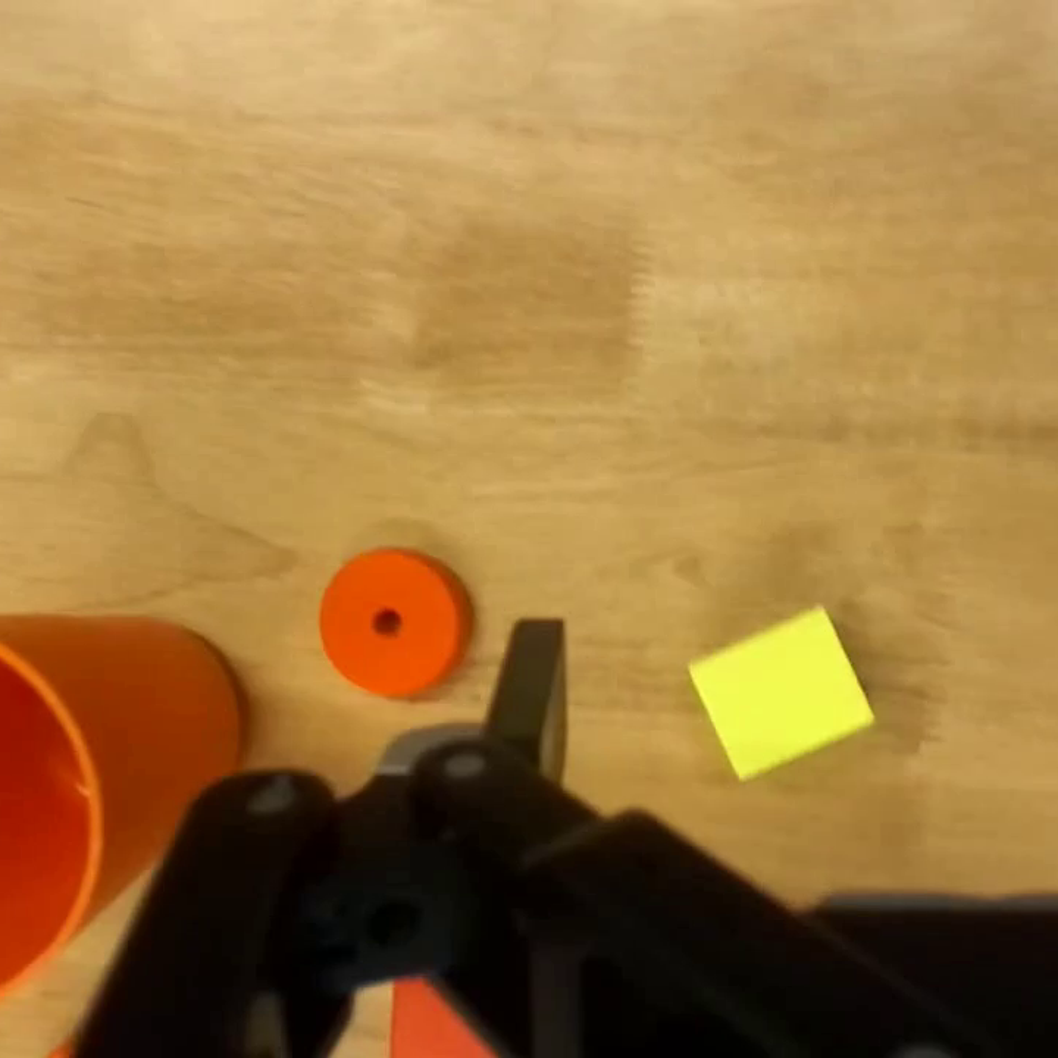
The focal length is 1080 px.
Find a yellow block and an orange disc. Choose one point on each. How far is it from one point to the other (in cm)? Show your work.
Yellow block: pixel (779, 688), depth ≈ 24.3 cm
Orange disc: pixel (393, 607), depth ≈ 26.9 cm
Offset across the image ≈ 9.5 cm
Depth offset = 26.9 - 24.3 = 2.6 cm
Distance = √(offset across the image² + depth offset²) = √(9.5² + 2.6²) = 9.8 cm
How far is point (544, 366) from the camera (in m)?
0.274
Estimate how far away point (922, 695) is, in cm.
26.9
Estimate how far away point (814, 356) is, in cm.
26.8
